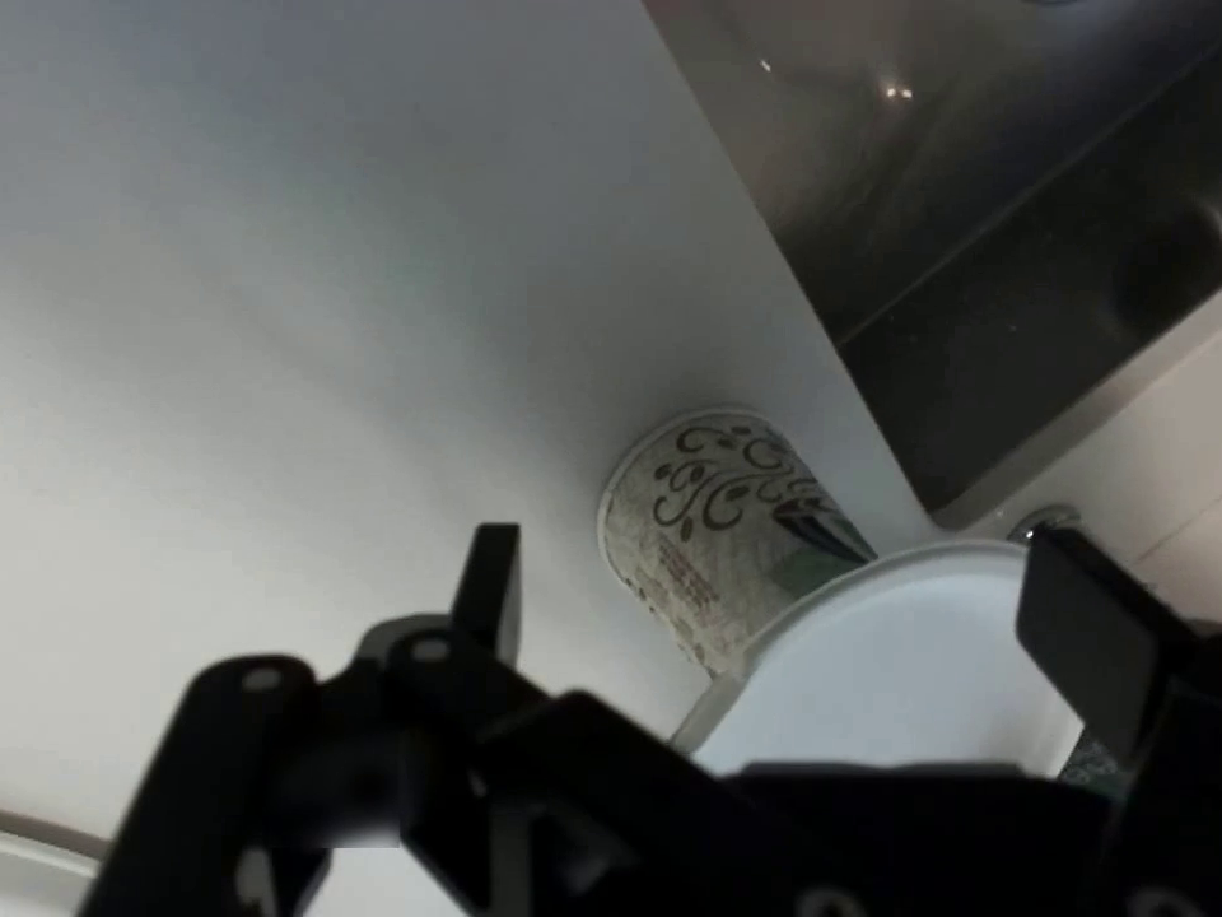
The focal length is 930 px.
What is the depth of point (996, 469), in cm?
41.4
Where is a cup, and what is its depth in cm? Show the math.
Pixel: (726, 533)
Opposite edges: (638, 597), (802, 462)
Span in the image = √((802 − 638)² + (597 − 462)²) = 212 px
Physical span ≈ 7.3 cm
Distance from the camera = focal length × physical span / span in the image = 930 × 7.3 / 212 = 32.0 cm
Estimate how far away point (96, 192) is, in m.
0.246
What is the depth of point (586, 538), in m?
0.352
